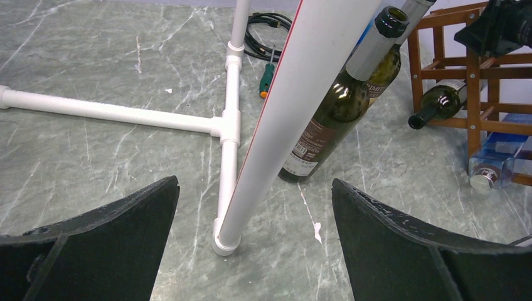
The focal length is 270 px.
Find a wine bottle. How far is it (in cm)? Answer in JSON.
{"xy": [444, 98], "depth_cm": 54.4}
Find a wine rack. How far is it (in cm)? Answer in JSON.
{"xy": [473, 69], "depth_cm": 49.3}
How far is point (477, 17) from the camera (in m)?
0.460
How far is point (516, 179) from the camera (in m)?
0.524
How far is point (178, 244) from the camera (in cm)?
36.8
